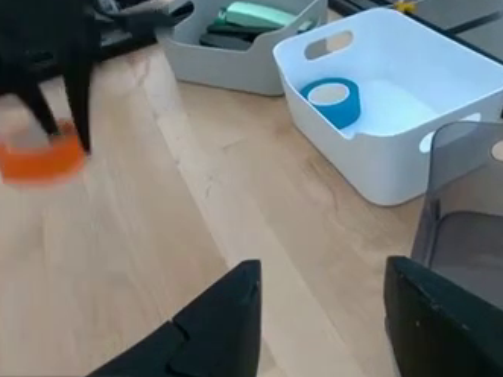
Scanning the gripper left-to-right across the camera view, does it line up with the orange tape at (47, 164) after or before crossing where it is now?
before
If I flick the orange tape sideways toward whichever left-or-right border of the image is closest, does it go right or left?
left
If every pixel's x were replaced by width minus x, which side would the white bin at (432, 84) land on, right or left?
left
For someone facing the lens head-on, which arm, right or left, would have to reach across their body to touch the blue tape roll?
right
